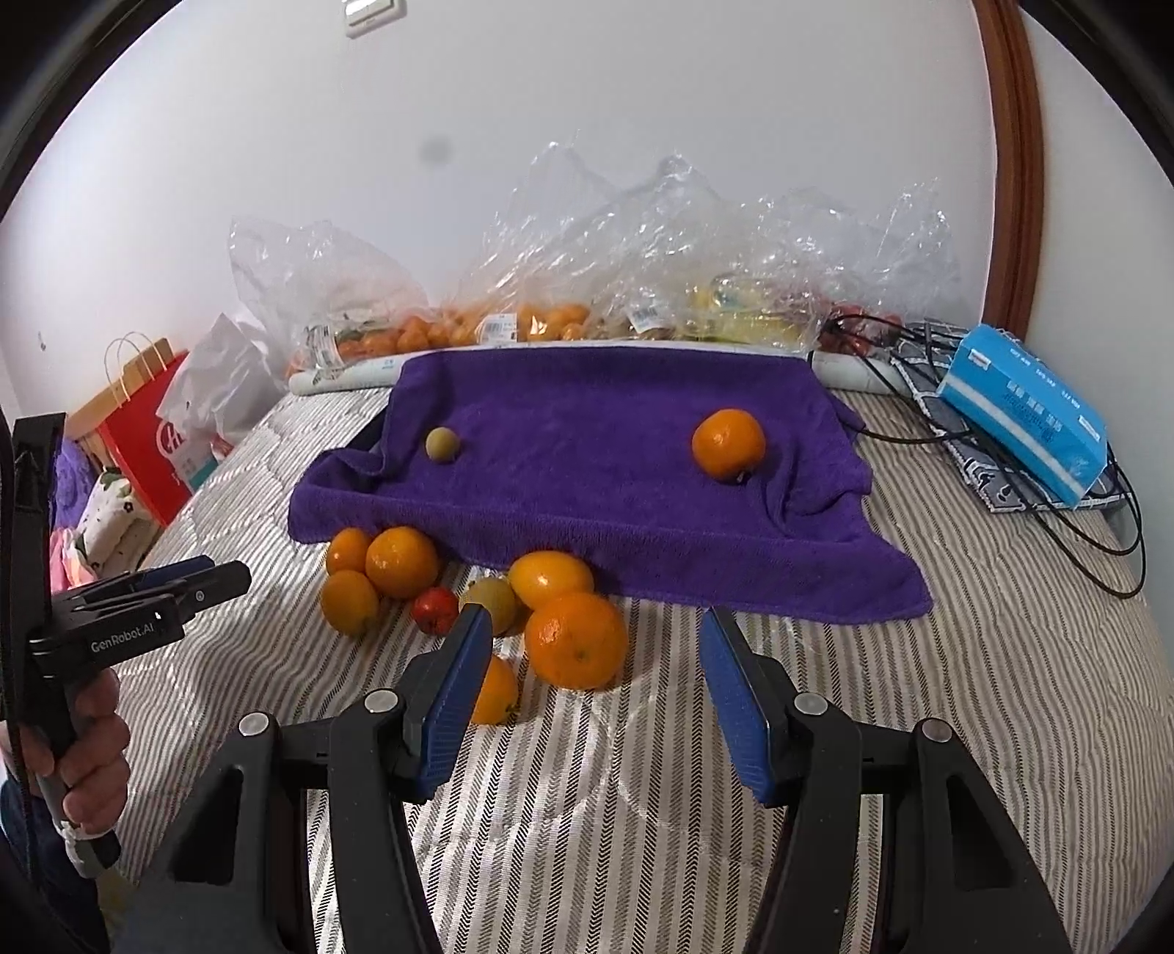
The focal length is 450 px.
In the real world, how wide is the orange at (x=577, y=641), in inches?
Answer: 1.6 in
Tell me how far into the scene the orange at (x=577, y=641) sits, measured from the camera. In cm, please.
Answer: 17.0 cm
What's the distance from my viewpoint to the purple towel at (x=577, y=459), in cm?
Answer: 30.4 cm
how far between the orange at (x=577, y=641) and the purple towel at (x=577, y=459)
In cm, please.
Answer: 15.7 cm
